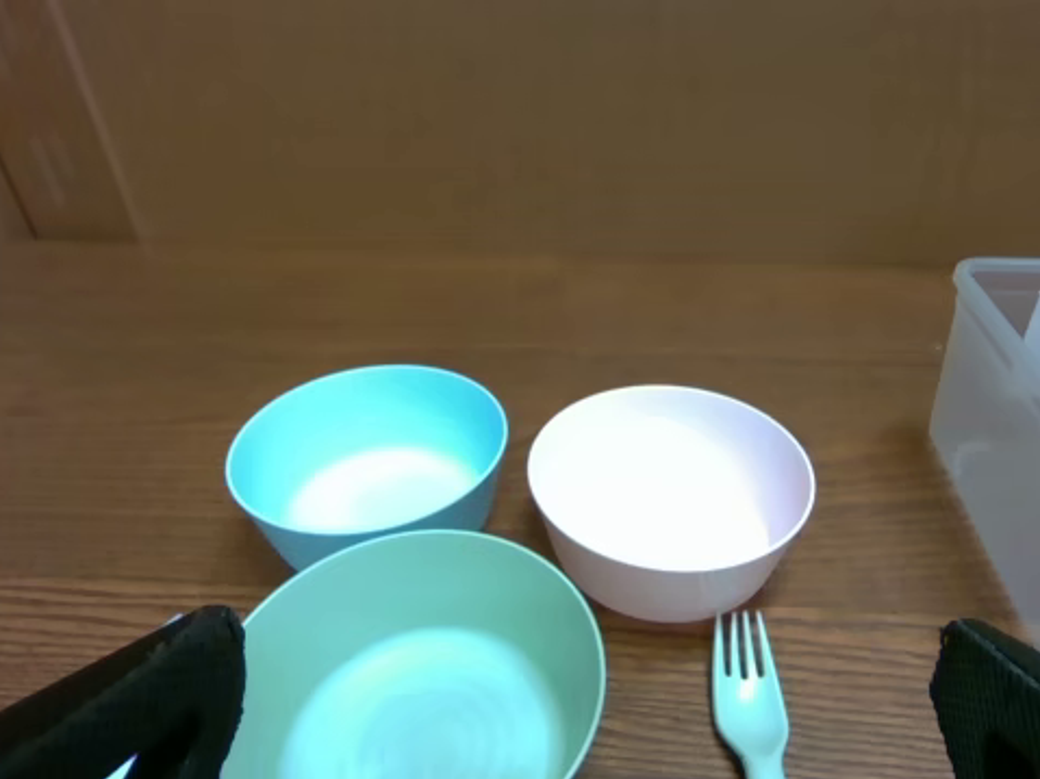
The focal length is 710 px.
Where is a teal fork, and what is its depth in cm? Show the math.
Position in the image: (750, 704)
Endpoints: (713, 696), (782, 696)
Apparent size = 782 - 713 = 69 px
Real size ≈ 2.4 cm
Depth = focal length * real size / apparent size = 710 * 2.4 / 69 = 24.7 cm
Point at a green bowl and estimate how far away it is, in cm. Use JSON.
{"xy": [426, 665], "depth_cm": 26.2}
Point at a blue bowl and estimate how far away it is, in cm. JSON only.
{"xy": [363, 458], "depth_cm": 36.0}
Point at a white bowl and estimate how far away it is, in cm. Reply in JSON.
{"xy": [671, 476], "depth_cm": 34.4}
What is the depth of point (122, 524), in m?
0.33
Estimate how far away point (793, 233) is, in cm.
57.8
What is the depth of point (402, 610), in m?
0.27
